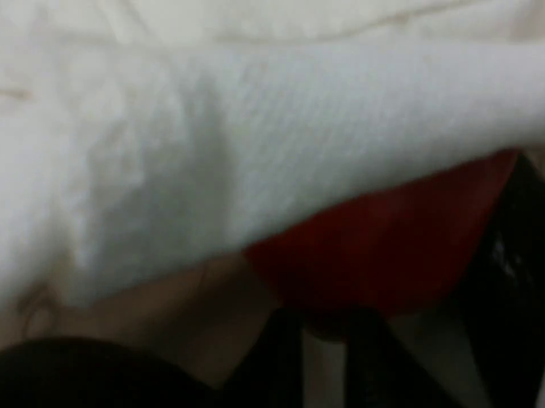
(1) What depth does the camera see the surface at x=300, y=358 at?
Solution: 98 millimeters
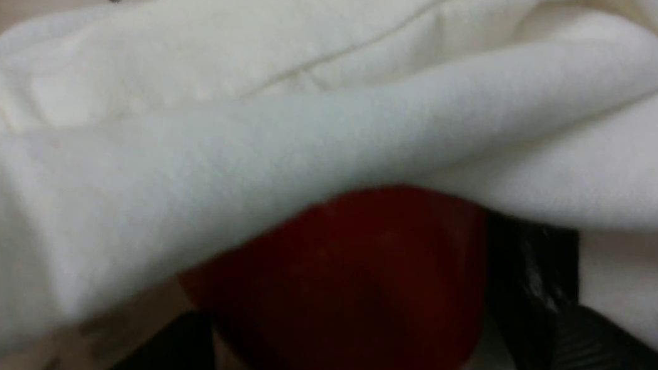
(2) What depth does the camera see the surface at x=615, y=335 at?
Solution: 102 millimeters
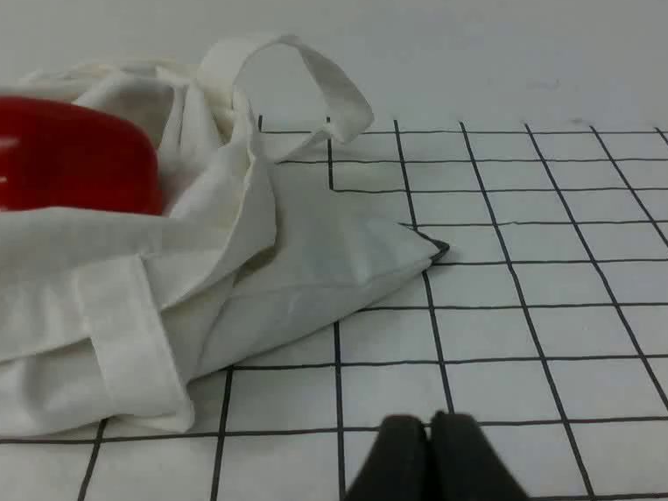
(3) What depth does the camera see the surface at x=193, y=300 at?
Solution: 328 millimeters
